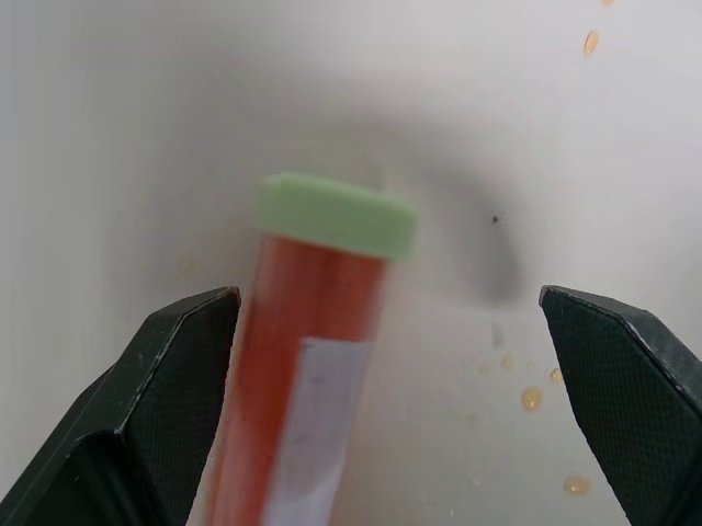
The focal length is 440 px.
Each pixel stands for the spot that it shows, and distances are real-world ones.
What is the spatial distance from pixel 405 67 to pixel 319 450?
9.1 centimetres

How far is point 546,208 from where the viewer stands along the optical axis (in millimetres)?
108

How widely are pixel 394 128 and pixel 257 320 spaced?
0.056 m

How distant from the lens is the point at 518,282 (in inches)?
4.29

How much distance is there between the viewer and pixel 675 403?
0.061 metres

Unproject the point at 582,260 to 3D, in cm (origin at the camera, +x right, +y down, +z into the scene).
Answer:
(5.9, 0.0, 10.9)

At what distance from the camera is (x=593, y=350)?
8.0cm

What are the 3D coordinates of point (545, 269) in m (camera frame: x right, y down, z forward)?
(0.049, 0.002, 0.109)

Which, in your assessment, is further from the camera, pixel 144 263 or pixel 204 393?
pixel 144 263

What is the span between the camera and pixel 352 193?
8.6cm

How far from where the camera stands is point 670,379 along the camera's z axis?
0.062 m

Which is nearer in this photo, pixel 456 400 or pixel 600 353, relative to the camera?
pixel 600 353

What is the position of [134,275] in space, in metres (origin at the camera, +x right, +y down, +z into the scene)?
(-0.053, 0.003, 0.106)

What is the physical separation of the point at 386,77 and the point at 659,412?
8.7 cm

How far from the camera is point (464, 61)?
105 mm

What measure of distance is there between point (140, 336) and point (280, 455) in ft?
0.137

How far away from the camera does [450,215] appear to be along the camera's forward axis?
0.352 ft

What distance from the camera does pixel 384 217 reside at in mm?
88

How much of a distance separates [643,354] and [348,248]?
0.173 feet
